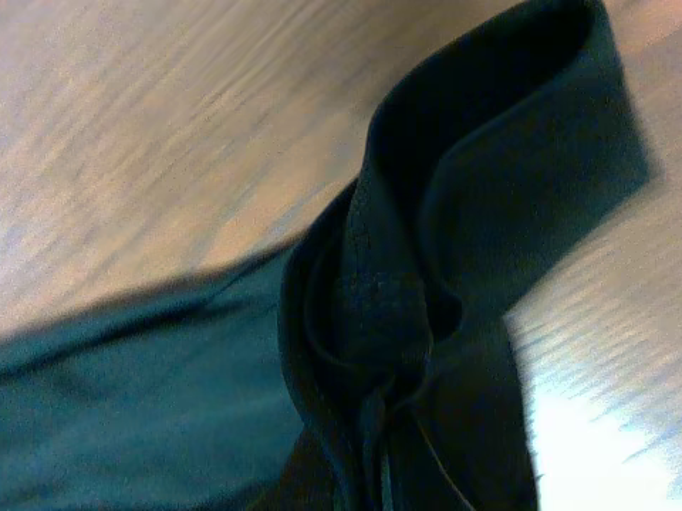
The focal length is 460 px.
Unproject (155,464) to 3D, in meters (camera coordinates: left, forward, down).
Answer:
(0.100, 0.255, 0.114)

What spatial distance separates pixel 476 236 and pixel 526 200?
1.02 inches

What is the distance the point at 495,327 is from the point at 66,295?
0.228m

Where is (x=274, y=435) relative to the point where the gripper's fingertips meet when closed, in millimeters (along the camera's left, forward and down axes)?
(38, 139, 56)

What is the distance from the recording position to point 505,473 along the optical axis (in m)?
0.210

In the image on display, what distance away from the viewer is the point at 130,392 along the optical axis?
25.5 cm

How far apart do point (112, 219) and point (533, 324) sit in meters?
0.217

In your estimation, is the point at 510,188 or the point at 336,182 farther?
the point at 336,182

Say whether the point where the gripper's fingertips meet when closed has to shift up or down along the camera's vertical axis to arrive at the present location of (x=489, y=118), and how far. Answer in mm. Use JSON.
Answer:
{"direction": "up", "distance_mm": 93}

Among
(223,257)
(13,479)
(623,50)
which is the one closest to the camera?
(623,50)

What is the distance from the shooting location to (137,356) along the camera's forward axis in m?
0.252

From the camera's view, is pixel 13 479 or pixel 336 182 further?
pixel 13 479

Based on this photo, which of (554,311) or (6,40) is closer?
(554,311)

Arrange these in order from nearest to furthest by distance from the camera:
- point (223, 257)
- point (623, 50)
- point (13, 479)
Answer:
point (623, 50), point (223, 257), point (13, 479)

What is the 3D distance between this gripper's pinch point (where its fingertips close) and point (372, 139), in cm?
13.9

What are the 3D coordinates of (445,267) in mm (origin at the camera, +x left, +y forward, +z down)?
(-46, 201, 5)

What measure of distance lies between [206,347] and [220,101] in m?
0.123

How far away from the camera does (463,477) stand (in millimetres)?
214

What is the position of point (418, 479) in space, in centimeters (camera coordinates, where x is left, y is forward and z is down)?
(-1.0, 6.0, 2.9)

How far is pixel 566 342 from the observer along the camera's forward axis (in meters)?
0.199

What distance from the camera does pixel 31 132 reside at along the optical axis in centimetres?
25.4

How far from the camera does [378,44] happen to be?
20.4cm

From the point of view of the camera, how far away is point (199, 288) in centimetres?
24.0

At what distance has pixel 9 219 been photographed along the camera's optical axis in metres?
0.264

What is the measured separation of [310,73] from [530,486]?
218mm

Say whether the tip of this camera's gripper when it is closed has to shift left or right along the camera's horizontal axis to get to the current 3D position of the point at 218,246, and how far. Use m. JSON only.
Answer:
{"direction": "left", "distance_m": 0.066}
